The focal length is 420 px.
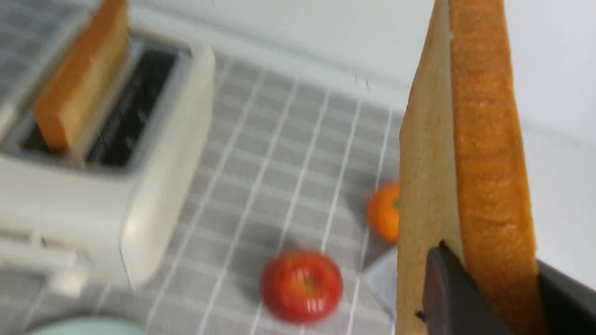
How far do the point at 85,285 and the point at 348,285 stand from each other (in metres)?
0.263

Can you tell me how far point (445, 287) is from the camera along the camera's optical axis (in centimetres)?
9.0

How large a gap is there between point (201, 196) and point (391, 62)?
333mm

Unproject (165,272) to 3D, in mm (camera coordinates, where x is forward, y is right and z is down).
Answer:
(423, -141, 98)

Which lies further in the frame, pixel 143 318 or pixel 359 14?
pixel 359 14

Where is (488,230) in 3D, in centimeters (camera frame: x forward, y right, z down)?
(10.1, 4.3, 1.3)

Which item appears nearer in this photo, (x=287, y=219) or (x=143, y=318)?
(x=143, y=318)

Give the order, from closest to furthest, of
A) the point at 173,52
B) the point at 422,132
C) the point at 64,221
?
the point at 422,132 < the point at 64,221 < the point at 173,52

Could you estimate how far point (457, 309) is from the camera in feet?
0.273

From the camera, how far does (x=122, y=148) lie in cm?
30.2

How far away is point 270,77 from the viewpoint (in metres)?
0.588

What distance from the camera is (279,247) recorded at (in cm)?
46.5

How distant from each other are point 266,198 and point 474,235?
40.1cm

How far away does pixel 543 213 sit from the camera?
583 mm

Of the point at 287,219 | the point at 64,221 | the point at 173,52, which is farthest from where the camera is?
the point at 287,219

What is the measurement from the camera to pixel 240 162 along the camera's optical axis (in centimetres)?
50.8

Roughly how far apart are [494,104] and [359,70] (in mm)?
534

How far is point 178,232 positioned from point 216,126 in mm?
147

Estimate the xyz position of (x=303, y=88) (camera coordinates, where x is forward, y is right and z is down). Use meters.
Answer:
(0.591, -0.004, -0.122)

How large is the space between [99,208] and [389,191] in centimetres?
30.1

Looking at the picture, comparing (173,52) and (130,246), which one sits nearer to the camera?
(130,246)

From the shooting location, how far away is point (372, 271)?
0.464 meters

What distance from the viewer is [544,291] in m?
0.088
